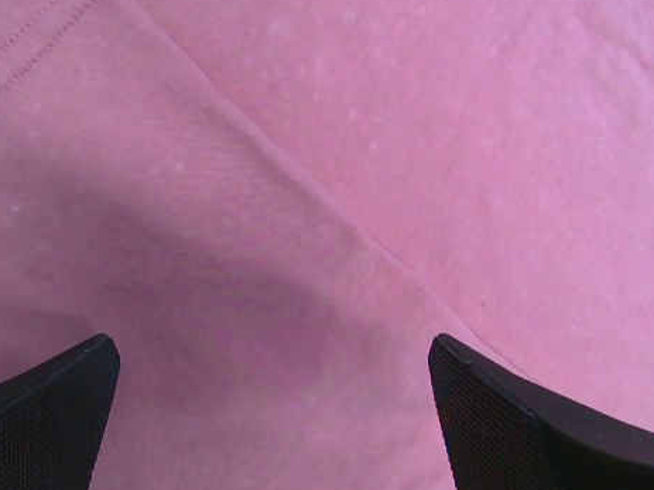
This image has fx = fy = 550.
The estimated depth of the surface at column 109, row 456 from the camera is 16.0 centimetres.
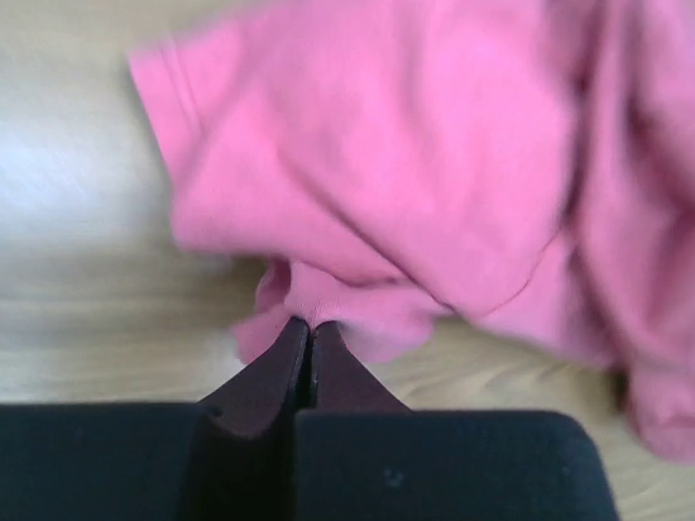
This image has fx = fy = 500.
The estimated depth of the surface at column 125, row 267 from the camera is 19.3 centimetres.
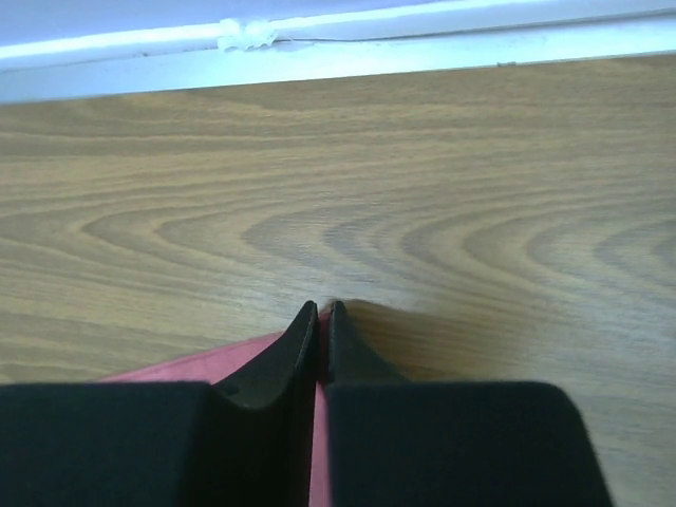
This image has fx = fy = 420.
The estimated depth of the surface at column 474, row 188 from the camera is 14.1 centimetres.
